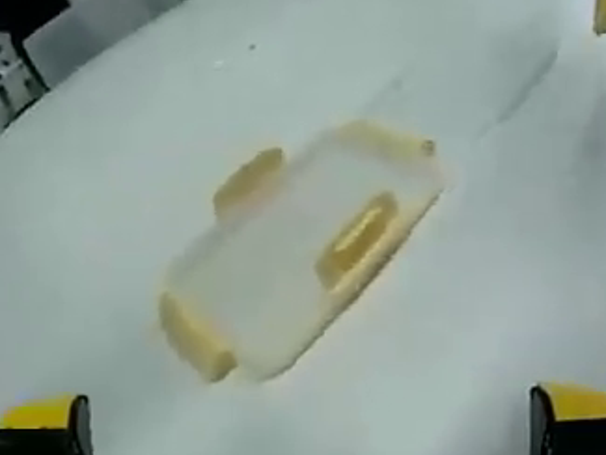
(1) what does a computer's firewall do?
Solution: filters network traffic to block unwanted connections
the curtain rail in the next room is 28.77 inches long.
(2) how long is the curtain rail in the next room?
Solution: the curtain rail is 28.77 inches long.
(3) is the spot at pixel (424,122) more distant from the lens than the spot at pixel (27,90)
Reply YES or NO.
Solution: NO
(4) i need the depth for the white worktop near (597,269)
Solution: The depth is 168 millimetres.
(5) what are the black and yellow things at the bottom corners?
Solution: they look like the fingers of the gripper that's holding the camera.
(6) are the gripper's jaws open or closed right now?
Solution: wide open
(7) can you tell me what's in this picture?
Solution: a blurry view from a gripper of a pale, roughly rectangular object with yellowish pieces around it, lying on a white surface.
